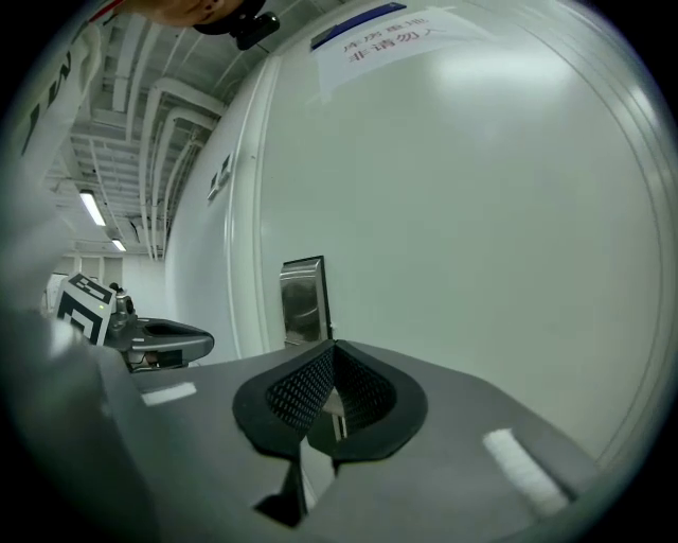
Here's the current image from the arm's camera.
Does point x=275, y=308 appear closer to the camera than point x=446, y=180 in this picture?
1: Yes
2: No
2
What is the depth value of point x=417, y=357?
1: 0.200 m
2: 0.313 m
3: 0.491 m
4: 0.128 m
4
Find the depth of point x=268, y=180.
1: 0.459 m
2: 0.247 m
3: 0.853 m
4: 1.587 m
2
